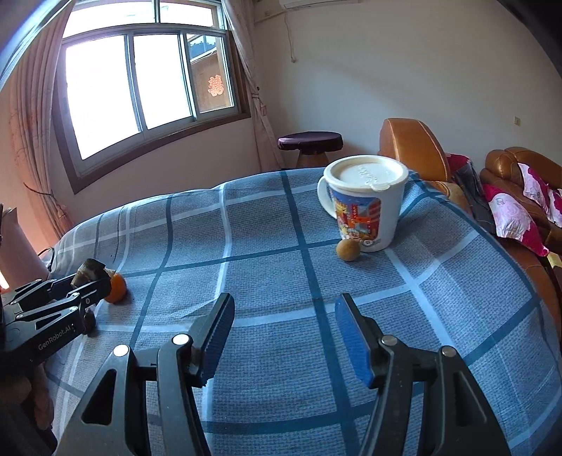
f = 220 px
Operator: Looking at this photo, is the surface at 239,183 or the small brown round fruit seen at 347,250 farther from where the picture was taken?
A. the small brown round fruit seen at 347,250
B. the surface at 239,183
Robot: B.
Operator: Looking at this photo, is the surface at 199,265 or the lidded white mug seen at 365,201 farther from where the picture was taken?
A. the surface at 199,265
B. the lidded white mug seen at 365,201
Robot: A.
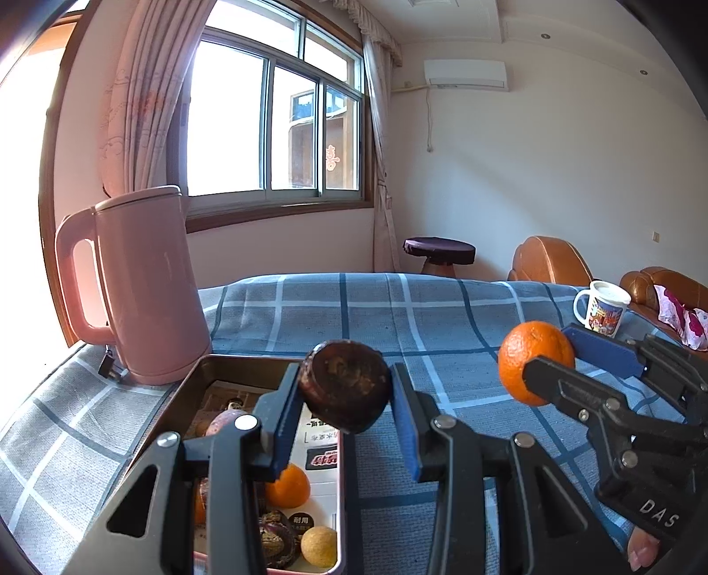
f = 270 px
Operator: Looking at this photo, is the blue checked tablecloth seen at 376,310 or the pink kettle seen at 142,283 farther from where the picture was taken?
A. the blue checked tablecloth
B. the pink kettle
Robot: A.
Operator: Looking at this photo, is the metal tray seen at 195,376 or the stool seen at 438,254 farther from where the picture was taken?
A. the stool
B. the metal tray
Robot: A.
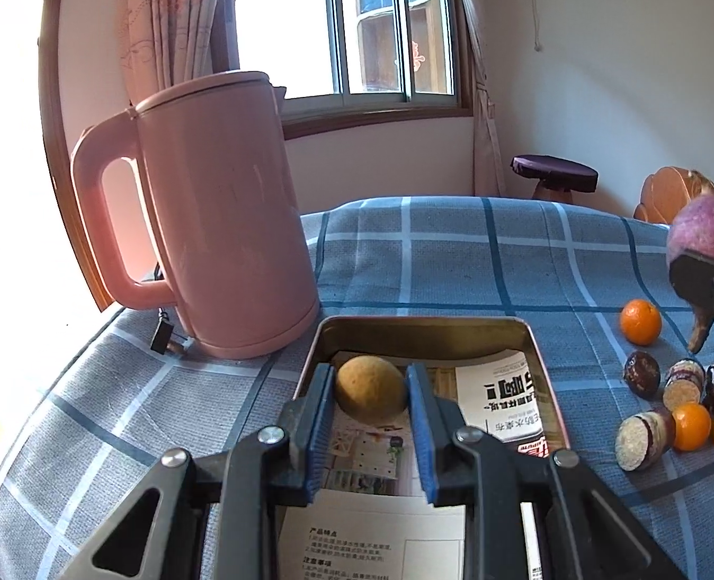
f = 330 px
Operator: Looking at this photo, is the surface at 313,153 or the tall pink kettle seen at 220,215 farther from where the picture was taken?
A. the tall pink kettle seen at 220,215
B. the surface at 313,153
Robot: B.
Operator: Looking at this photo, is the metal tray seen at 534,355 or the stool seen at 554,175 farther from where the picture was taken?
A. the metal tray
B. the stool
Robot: B.
